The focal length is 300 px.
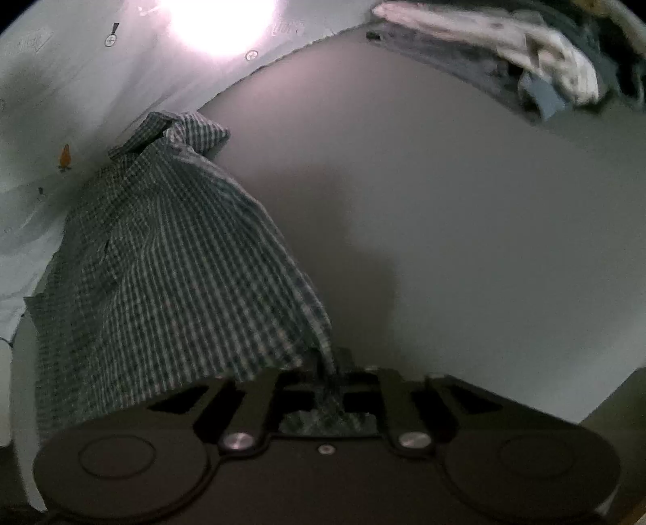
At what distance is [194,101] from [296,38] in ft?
0.841

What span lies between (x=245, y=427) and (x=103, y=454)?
1.34 inches

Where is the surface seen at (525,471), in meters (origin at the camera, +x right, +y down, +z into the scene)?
(0.037, 0.036, 0.039)

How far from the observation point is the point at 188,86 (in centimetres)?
46.8

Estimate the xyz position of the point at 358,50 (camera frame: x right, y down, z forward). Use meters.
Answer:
(0.050, -0.405, 0.413)

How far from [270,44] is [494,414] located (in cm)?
69.3

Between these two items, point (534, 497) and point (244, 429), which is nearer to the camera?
point (534, 497)

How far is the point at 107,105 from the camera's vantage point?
0.389m

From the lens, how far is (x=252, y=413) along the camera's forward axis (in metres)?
0.067

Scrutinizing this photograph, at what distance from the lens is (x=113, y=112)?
0.410 metres

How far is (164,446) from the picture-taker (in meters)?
0.048

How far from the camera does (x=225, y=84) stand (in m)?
0.507

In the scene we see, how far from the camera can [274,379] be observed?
0.289 feet

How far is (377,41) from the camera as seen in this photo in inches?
15.77

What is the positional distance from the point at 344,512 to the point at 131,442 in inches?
1.80

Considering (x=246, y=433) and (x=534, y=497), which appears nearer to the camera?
(x=534, y=497)

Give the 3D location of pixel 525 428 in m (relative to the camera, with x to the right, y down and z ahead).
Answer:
(0.046, 0.035, 0.053)

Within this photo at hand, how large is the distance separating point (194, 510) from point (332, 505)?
0.023 m

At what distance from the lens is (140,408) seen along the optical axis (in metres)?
0.062
